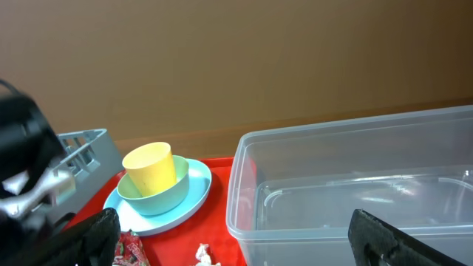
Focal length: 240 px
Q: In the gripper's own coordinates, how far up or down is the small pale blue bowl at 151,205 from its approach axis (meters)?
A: down 0.173 m
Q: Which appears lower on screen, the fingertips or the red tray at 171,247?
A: the red tray at 171,247
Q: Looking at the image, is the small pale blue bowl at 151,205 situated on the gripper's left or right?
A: left
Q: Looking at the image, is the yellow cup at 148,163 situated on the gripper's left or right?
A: left
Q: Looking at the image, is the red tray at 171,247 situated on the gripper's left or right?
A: left
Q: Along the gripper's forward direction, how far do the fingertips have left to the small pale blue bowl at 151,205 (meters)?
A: 0.202 m
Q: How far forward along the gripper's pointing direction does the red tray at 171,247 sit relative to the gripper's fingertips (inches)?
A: 6.0 in
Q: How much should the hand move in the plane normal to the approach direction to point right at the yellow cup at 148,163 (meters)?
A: left 0.127 m; down 0.116 m
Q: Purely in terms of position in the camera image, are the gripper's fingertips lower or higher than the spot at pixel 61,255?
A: higher
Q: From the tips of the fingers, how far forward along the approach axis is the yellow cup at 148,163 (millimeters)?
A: 227 mm
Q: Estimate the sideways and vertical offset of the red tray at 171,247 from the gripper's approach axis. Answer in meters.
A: left 0.084 m; down 0.199 m
